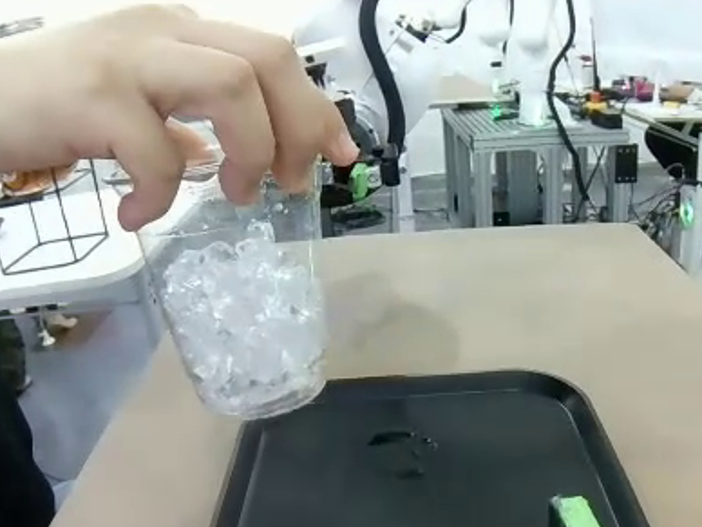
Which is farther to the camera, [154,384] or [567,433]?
[154,384]

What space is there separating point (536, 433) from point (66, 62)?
1.291ft

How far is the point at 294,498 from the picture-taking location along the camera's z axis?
1.358 feet

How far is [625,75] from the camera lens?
94.09 inches

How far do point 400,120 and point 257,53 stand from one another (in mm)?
485

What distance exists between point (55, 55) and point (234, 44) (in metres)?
0.067

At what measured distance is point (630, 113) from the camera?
7.698 feet

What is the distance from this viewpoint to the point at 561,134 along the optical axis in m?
2.258

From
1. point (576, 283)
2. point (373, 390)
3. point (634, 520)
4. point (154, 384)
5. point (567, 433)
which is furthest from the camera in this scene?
point (576, 283)

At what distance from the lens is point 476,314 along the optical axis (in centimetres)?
64.8

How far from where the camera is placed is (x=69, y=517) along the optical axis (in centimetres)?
40.9

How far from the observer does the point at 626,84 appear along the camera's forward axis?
2404mm

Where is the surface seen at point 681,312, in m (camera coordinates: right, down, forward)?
(0.341, 0.042, 0.615)

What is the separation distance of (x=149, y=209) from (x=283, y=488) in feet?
0.850

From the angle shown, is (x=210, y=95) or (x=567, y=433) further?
(x=567, y=433)

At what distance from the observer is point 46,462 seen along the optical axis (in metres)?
1.911

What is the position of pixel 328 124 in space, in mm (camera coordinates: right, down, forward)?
(-9, -54, 250)

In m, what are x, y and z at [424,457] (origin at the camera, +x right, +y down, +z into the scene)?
(0.052, 0.136, 0.444)

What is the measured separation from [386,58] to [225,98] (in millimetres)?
504

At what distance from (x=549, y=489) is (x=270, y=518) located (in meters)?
0.185

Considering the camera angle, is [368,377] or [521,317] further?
[521,317]

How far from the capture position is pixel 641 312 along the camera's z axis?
0.618 m

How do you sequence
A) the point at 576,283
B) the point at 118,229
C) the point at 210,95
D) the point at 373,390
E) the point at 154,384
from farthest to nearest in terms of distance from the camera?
the point at 118,229 → the point at 576,283 → the point at 154,384 → the point at 373,390 → the point at 210,95
